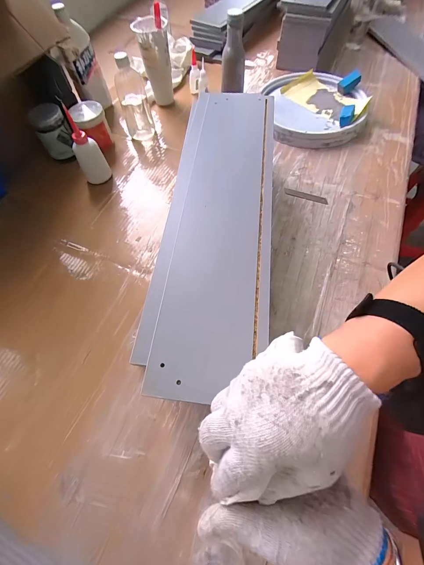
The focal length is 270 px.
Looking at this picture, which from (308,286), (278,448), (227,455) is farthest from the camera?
(308,286)

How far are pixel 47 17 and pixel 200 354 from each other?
0.923 meters

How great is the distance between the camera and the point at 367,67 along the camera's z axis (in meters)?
0.940

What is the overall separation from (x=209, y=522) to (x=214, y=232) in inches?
25.43

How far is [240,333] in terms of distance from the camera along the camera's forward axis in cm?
82.8

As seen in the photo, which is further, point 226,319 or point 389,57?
point 389,57

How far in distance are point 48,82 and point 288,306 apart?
0.797 meters

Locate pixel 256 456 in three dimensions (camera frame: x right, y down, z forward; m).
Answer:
(0.030, 0.118, 0.180)

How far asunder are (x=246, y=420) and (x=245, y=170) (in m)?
0.594

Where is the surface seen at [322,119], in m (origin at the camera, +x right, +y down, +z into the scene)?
(0.298, -0.437, 0.714)

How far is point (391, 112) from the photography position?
0.739 metres

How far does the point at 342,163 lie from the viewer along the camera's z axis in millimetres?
656

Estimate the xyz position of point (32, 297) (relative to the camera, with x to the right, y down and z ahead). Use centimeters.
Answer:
(-53.8, 4.5, 79.5)

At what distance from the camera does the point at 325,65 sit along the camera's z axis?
3.554 ft

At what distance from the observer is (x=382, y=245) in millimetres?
527

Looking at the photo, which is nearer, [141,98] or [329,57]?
[141,98]

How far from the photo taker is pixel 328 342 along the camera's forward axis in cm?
21.2

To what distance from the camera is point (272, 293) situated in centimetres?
48.4

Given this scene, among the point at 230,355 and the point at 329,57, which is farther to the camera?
the point at 329,57

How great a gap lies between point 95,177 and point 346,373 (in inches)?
27.17

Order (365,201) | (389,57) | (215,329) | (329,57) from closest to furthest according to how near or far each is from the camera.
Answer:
1. (365,201)
2. (215,329)
3. (389,57)
4. (329,57)

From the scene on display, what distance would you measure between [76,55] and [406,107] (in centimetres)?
89.2

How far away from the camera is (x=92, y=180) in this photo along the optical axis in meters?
0.663
